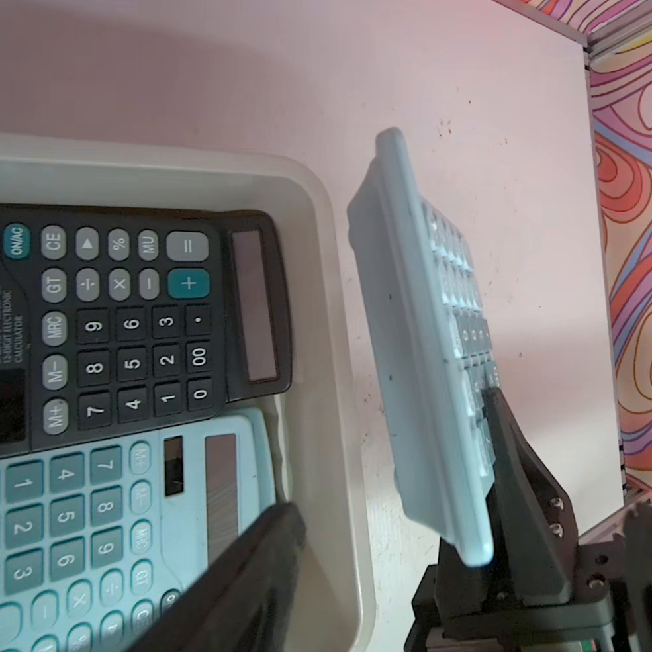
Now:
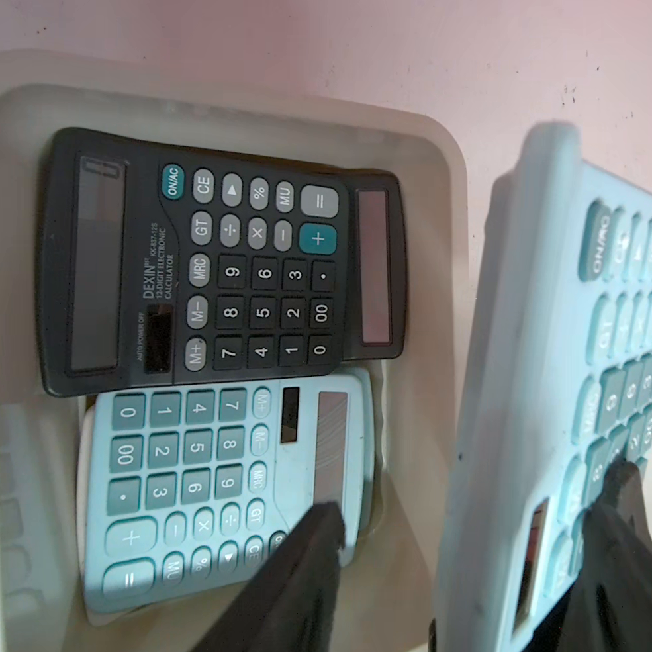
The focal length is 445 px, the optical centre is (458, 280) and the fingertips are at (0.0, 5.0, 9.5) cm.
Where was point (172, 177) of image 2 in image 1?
[15, 237]
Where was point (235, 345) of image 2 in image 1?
[103, 401]
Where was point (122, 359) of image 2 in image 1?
out of view
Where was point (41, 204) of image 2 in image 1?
out of view
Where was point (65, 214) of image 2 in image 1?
out of view
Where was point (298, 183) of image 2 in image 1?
[163, 230]
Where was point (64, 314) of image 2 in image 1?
out of view
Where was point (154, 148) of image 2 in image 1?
out of view
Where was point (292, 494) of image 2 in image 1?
[183, 547]
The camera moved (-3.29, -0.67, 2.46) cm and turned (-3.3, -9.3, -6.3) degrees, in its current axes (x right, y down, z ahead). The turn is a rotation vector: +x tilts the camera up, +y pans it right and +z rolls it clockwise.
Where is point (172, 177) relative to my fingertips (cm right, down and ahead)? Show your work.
Match in image 1: (15, 237)
Lens distortion: small
Without the rotation = (15, 237) rotated by (3.3, 9.3, 6.3) degrees = (144, 179)
Parallax in x = 144 - 172 = -28 px
Pixels from centre = 144 - 458 = -314 px
Depth = (focal length * move right - pixels from centre * move ahead) / parallax = (445 * (-3.29) - (-314) * 2.46) / (-28) = (-1464.05 - (-772.44)) / (-28) = -691.61 / (-28) = 24.7 cm
Right of the camera: about -16.0 cm
Down from the camera: about -5.3 cm
From the fingertips = (right, down, depth) - fingertips = (-16.0, -5.3, 24.7) - (0.0, 5.0, 9.5) = (-16.0, -10.3, 15.2) cm
Between the fingers? no
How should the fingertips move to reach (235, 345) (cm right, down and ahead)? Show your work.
Match in image 1: (103, 401)
Lens distortion: small
Without the rotation = (103, 401) rotated by (3.3, 9.3, 6.3) degrees = (203, 332)
Parallax in x = 203 - 235 = -32 px
Pixels from centre = 203 - 458 = -255 px
Depth = (focal length * move right - pixels from centre * move ahead) / parallax = (445 * (-3.29) - (-255) * 2.46) / (-32) = (-1464.05 - (-627.3)) / (-32) = -836.75 / (-32) = 26.1 cm
Right of the camera: about -13.1 cm
Down from the camera: about 3.6 cm
From the fingertips = (right, down, depth) - fingertips = (-13.1, 3.6, 26.1) - (0.0, 5.0, 9.5) = (-13.1, -1.4, 16.6) cm
Between the fingers? no
